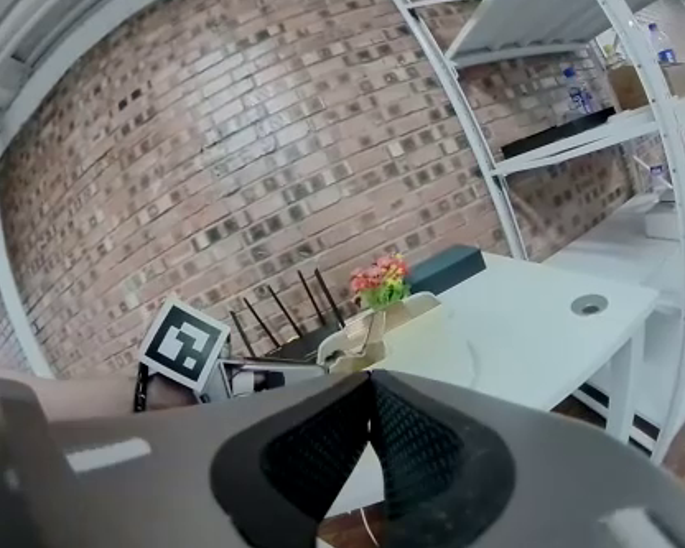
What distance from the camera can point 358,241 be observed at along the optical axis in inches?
30.68

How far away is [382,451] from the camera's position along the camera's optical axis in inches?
3.76

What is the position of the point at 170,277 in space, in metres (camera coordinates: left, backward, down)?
(0.607, -0.810, 0.020)

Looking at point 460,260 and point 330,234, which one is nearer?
point 460,260

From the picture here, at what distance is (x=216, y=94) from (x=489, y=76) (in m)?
0.964

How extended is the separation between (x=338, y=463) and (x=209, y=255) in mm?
840

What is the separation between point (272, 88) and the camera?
68.0 cm

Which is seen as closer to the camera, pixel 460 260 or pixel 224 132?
pixel 460 260

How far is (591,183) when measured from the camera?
695 mm

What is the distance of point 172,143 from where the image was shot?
2.354 ft

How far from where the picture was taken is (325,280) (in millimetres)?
805

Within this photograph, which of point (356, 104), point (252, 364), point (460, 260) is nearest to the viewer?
point (252, 364)

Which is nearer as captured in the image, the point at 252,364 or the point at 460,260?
the point at 252,364

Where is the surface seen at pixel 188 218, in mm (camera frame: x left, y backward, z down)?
(517, -769, -177)

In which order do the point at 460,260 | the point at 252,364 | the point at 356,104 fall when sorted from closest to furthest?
1. the point at 252,364
2. the point at 460,260
3. the point at 356,104

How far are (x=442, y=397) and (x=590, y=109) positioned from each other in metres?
0.935

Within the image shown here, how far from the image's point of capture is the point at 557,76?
0.614 m

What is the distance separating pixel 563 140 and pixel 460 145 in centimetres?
36.9

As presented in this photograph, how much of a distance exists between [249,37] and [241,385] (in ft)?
3.383

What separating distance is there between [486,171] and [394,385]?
818 millimetres

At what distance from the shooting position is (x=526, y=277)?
1.593 feet

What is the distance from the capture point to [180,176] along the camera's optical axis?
74.1cm

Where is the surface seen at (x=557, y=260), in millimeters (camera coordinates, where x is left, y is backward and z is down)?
(-762, -696, -35)
